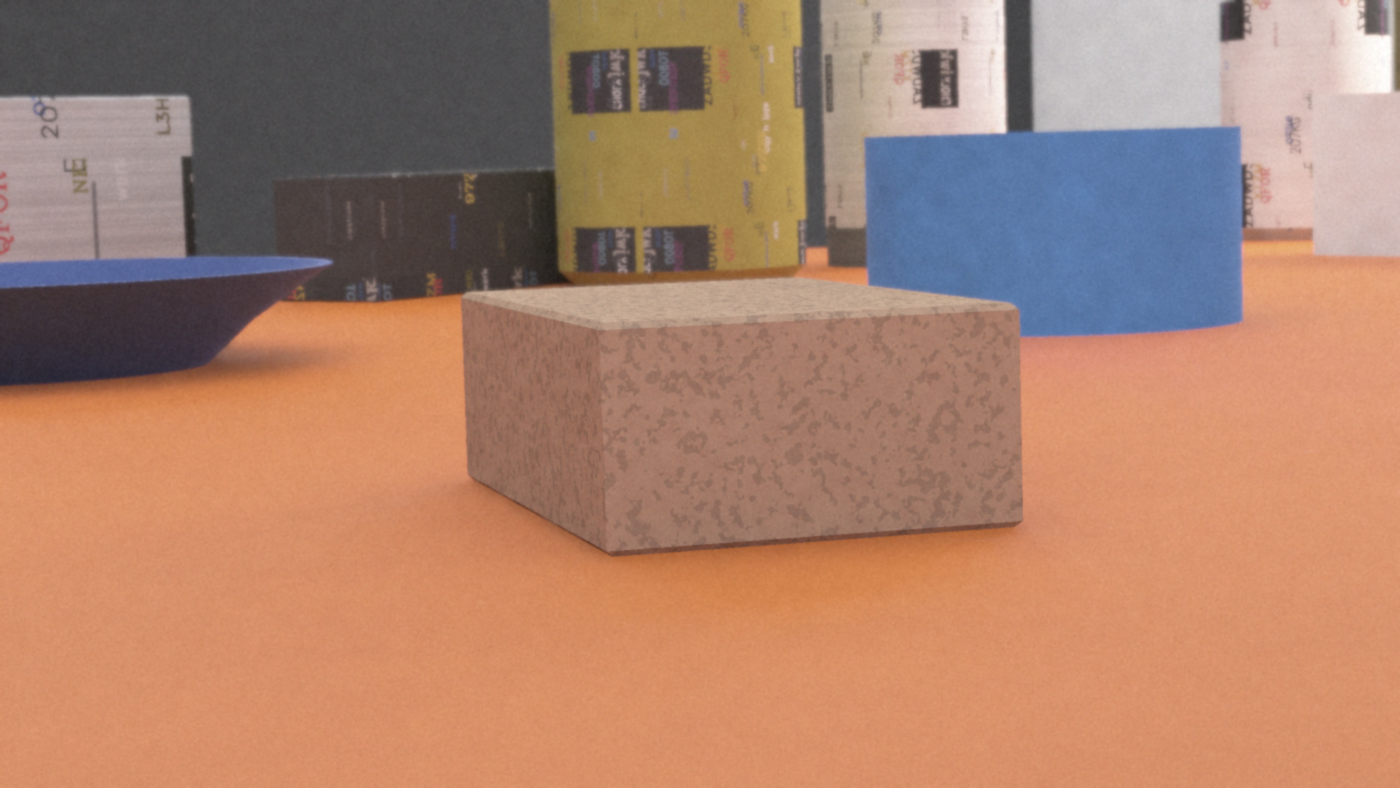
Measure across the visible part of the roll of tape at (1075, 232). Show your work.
Real size ≈ 9.1 cm
Edge pixels: (866, 239), (1241, 228)
Size in pixels = √((1241 - 866)² + (239 - 228)²) = 375 px
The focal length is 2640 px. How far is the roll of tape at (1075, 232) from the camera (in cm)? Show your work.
Depth = focal length · real size / size in pixels = 2640 · 9.1 / 375 = 64.1 cm
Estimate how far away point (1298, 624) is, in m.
0.251
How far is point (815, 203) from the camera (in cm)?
216.2
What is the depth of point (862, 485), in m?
0.311
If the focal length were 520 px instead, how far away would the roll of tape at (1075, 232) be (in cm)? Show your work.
Depth = focal length · real size / size in pixels = 520 · 9.1 / 375 = 12.6 cm
